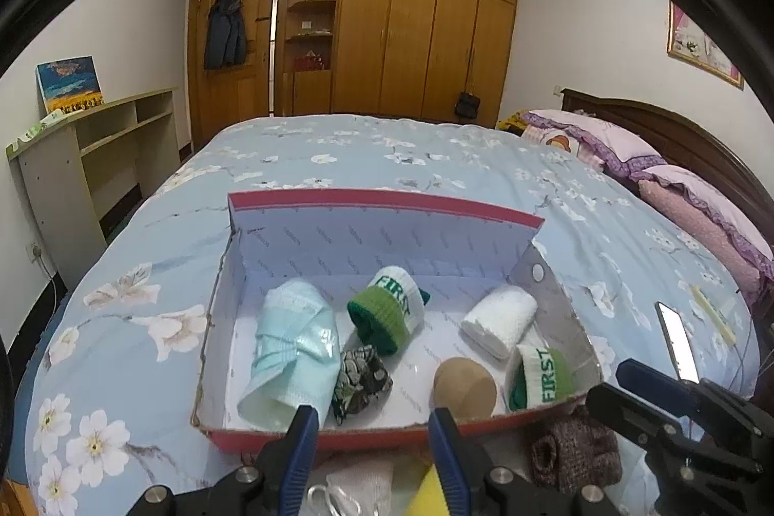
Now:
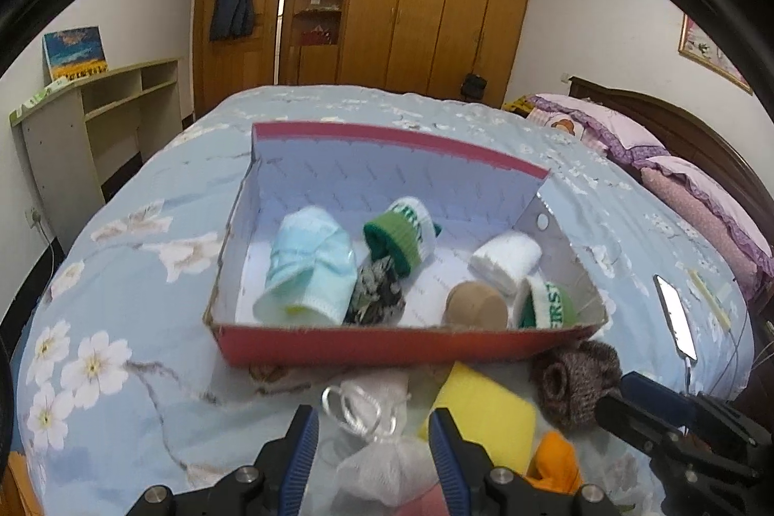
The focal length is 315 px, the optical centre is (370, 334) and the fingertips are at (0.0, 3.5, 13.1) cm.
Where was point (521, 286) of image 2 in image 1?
[513, 352]
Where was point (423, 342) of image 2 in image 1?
[407, 435]
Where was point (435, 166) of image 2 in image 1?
[422, 225]
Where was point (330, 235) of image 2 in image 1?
[313, 317]
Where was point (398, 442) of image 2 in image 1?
out of view
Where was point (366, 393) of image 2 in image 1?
[348, 491]
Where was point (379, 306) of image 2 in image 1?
[363, 395]
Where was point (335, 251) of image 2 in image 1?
[318, 338]
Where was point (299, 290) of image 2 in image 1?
[282, 384]
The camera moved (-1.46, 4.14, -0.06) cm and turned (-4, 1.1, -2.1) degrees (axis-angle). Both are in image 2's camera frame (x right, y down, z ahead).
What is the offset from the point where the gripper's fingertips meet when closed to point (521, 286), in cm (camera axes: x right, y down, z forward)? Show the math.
In image 1: (513, 352)
Lens distortion: too large to triangulate
Estimated depth ~ 22.4 cm
Right of the camera ~ 11.8 cm
Down from the camera ~ -3.8 cm
Offset = (right, down, depth) - fingertips = (11.8, -3.8, 22.4) - (0.0, 3.5, 13.1) = (11.8, -7.3, 9.3) cm
If I closed now, would that point be between the fingertips? no
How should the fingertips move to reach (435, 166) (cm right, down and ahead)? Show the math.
In image 1: (422, 225)
Lens distortion: too large to triangulate
Estimated depth ~ 24.9 cm
Right of the camera ~ 5.8 cm
Down from the camera ~ -15.0 cm
Offset = (right, down, depth) - fingertips = (5.8, -15.0, 24.9) - (0.0, 3.5, 13.1) = (5.8, -18.5, 11.8) cm
If I closed now, would that point be between the fingertips? no
